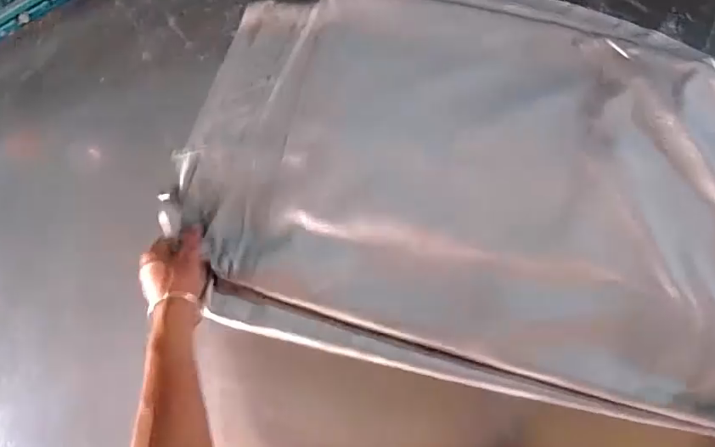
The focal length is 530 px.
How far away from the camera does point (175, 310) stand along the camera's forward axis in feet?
1.534

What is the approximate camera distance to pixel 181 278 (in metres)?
0.505

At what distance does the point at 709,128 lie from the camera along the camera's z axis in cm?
49.3

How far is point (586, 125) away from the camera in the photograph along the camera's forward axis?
523 mm

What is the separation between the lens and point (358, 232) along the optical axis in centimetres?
53.7

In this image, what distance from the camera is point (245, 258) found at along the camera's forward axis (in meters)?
0.551

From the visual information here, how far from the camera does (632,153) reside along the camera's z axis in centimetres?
50.5

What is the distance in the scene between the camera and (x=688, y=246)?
1.523 ft
